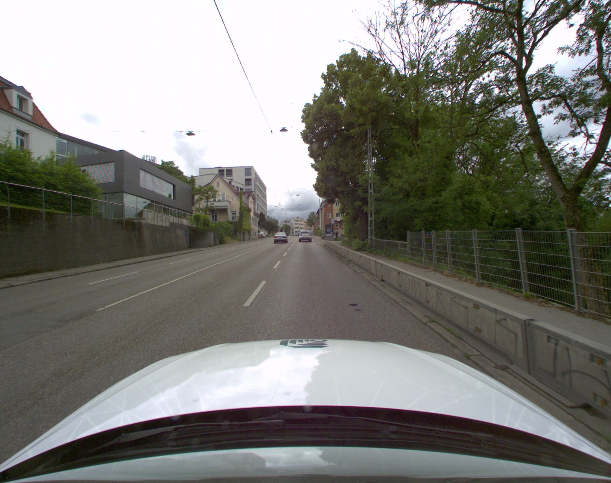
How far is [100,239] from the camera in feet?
55.4

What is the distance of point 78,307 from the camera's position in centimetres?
624

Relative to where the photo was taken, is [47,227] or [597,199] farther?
[47,227]

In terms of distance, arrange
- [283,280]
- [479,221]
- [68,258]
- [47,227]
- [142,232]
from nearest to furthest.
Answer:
[283,280] → [47,227] → [68,258] → [479,221] → [142,232]

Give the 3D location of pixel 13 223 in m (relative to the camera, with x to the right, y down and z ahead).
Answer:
(-12.10, -0.75, 11.80)

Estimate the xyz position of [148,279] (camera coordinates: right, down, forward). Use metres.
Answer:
(-5.35, 1.28, 9.91)

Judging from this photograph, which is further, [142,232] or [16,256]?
[142,232]

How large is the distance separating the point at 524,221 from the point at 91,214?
26.7 metres

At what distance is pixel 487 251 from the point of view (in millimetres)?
16654

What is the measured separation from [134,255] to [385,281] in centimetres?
1843

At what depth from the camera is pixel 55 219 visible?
13.9m

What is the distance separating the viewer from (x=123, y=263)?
16600mm

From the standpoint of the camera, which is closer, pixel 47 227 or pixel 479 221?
pixel 47 227

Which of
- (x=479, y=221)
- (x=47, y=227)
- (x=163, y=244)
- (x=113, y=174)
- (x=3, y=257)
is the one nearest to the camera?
(x=3, y=257)

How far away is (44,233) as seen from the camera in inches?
517

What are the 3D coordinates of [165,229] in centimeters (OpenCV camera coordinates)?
(-1227, -108, 2523)

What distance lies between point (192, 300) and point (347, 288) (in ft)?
12.5

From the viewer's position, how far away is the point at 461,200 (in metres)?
19.2

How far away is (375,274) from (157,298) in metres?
6.08

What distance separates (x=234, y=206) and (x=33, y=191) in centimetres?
4311

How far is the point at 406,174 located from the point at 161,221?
22172mm

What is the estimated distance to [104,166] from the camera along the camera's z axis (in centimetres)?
2953

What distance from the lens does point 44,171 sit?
1598 centimetres
